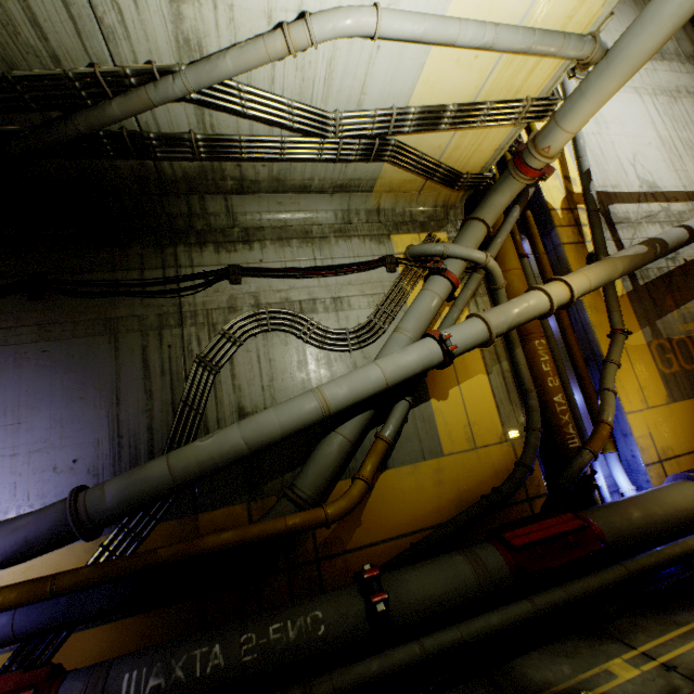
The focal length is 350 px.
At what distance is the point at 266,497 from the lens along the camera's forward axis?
213 inches

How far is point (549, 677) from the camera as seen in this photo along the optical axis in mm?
3451

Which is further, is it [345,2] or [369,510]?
[369,510]

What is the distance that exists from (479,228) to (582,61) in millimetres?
2696

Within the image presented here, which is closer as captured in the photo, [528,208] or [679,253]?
[528,208]

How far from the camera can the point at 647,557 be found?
4.73 meters

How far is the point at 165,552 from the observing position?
4047mm

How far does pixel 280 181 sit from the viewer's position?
20.2ft

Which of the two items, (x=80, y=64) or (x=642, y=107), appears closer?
(x=80, y=64)

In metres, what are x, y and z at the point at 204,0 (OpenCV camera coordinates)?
(-1.45, -3.52, 3.53)

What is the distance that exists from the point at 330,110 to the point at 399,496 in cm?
608

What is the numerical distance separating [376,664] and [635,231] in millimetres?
10872

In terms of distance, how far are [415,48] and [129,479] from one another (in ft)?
20.8

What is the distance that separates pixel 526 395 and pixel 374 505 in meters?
3.57

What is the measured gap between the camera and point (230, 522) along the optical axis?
5.20 metres

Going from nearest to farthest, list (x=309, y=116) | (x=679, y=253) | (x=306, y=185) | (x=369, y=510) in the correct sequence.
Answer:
(x=309, y=116), (x=369, y=510), (x=306, y=185), (x=679, y=253)

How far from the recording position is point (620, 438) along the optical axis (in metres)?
7.44

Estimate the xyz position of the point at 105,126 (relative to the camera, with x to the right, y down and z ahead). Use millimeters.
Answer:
(-2999, -2742, 4312)

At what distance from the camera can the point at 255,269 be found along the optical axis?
630cm

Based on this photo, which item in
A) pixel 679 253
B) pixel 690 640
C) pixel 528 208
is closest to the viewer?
pixel 690 640

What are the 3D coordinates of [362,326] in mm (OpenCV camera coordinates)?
(293, -373, 6457)

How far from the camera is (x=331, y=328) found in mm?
6395

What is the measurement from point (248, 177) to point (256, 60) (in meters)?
2.15
